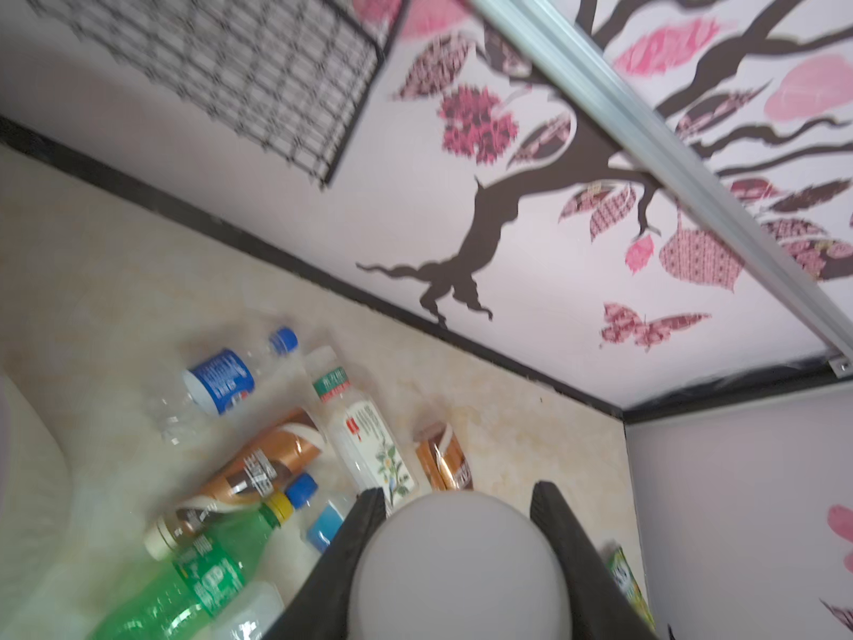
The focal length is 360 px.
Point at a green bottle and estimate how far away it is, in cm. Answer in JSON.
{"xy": [210, 572], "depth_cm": 30.7}
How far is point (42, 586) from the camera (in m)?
0.29
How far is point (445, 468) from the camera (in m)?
0.47
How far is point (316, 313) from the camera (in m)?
0.51
